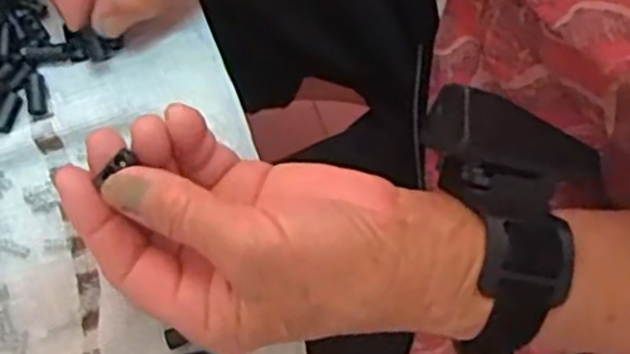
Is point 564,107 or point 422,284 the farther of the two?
point 564,107

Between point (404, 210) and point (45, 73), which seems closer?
point (404, 210)

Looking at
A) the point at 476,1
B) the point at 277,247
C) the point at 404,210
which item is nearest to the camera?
the point at 277,247

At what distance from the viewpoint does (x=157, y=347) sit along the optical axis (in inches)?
13.37

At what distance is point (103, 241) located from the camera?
0.295 metres

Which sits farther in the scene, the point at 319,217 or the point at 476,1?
the point at 476,1

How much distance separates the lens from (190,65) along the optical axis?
36.4 centimetres

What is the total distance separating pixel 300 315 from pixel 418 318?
0.042 metres

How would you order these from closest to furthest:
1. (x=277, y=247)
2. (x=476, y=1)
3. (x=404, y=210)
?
(x=277, y=247) < (x=404, y=210) < (x=476, y=1)

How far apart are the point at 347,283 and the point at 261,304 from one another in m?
0.032

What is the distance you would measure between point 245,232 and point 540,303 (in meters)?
0.113

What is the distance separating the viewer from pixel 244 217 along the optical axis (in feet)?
0.913

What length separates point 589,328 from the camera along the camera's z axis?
30.3 centimetres

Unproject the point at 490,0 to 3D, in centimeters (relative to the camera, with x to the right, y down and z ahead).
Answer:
(7.6, -7.8, 35.2)

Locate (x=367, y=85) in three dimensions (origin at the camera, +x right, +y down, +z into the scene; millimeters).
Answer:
(32, -57, 500)

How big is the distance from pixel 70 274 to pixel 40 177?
47 millimetres

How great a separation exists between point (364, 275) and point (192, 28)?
0.516 feet

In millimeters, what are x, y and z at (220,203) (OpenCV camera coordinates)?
(-34, 10, 283)

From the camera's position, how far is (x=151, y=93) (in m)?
0.356

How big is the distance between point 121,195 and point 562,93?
0.655 feet

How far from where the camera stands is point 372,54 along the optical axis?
499 millimetres

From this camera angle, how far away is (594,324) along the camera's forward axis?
0.304 metres

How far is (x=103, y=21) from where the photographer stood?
0.336 m
